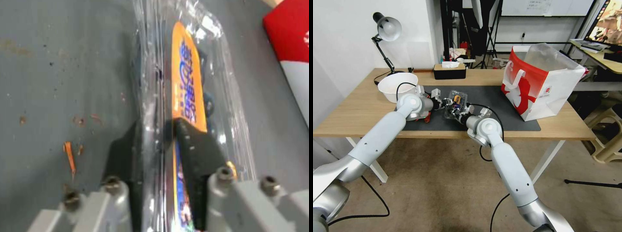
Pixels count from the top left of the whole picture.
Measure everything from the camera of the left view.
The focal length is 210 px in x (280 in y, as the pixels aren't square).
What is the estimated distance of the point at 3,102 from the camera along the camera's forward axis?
0.109 m

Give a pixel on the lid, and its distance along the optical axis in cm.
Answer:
[189,82], 16.1 cm

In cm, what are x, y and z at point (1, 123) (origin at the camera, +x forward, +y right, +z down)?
(10.6, -8.1, 0.3)

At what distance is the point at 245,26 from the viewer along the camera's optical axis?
0.343 metres

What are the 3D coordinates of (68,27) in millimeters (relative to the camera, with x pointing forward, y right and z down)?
(148, -62, -47)

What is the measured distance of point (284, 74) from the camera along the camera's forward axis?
38.0cm

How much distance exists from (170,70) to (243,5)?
0.282 metres

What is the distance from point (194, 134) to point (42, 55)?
3.96 inches

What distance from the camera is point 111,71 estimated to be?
159mm

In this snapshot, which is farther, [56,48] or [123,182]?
[56,48]

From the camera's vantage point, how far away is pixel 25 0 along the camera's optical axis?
13.4cm

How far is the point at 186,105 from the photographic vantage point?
0.496ft

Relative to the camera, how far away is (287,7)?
1.232 feet

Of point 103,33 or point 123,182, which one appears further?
point 103,33

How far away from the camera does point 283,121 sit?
0.319 meters

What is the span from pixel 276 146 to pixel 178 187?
21.2 centimetres

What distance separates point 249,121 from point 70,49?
0.213 meters

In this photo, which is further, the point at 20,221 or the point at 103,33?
the point at 103,33
